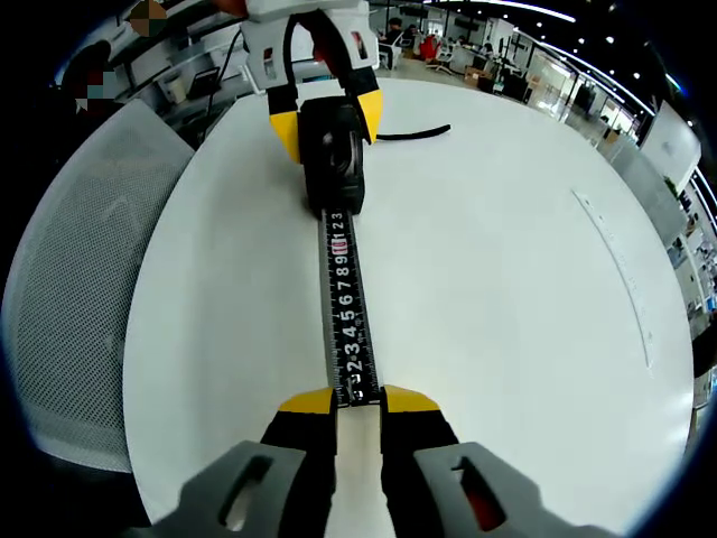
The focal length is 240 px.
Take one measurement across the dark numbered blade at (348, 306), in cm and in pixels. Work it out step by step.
Actual size ≈ 2.1 cm
Edge pixels: (328, 310), (364, 304)
Size in pixels = sqrt((364 - 328)^2 + (310 - 304)^2) = 36 px
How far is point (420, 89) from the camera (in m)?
0.400
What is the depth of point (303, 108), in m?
0.147
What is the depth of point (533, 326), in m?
0.148
